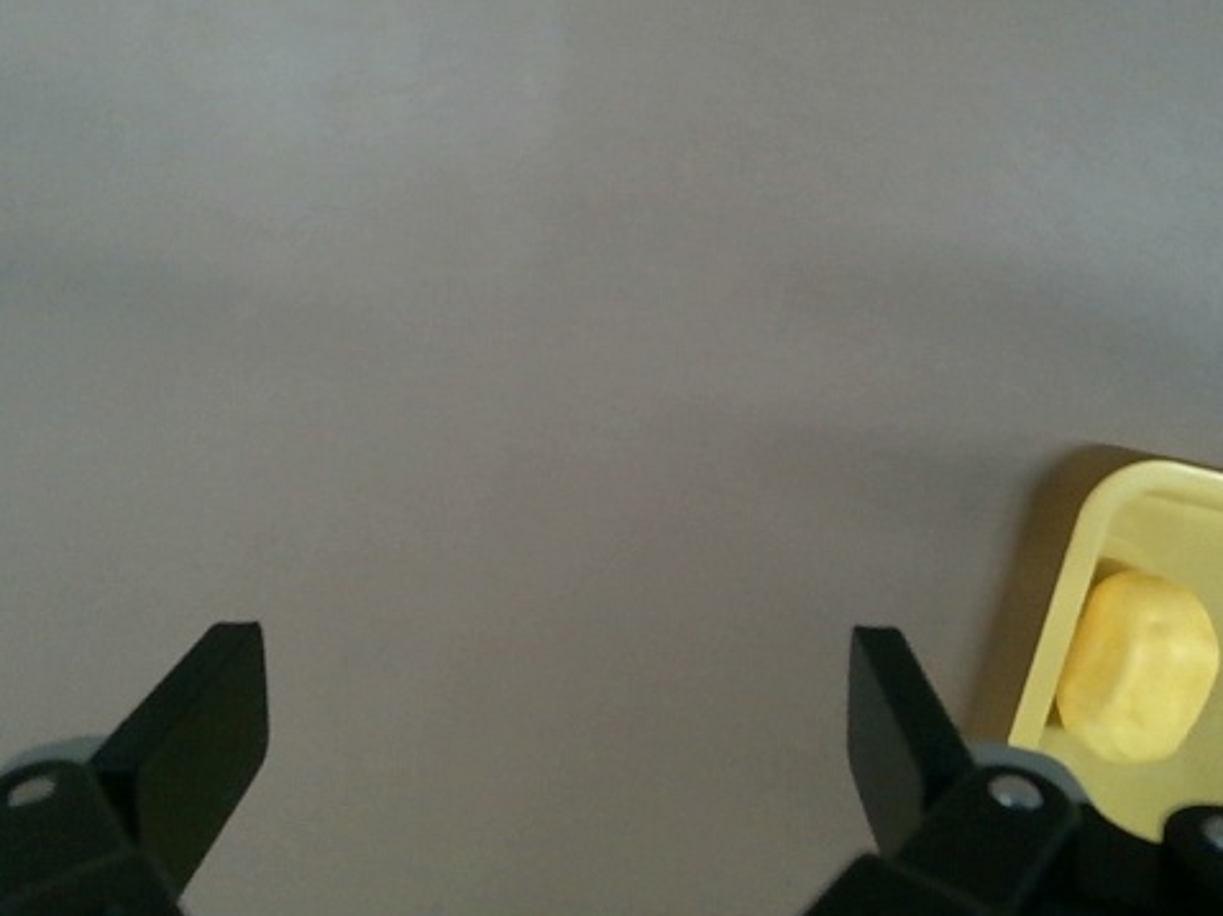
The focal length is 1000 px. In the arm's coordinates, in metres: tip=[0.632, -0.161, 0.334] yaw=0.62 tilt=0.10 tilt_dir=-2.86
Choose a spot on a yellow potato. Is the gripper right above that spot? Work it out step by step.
Yellow potato: at (1144, 656)
Going straight down, the gripper lands at: (662, 405)
Gap right in the picture ≈ 0.218 m
Gap up in the picture ≈ -0.111 m
Picture right, in the arm's axes = (cos(yaw), sin(yaw)) = (cos(0.62), sin(0.62)) = (0.814, 0.581)
Picture up, in the arm's axes = (-sin(yaw), cos(yaw)) = (-0.581, 0.814)
Move = gap right × picture right + gap up × picture up = 0.218 × (0.814, 0.581) + (-0.111) × (-0.581, 0.814) = (0.242, 0.036) m
Target = tip + move = (0.632, -0.161) + (0.242, 0.036) = (0.874, -0.125) m
Length of the move = √(0.242² + 0.036²) = 0.245 m
Lined up (within 0.02 m)? 0.245 ≥ 0.02, so no
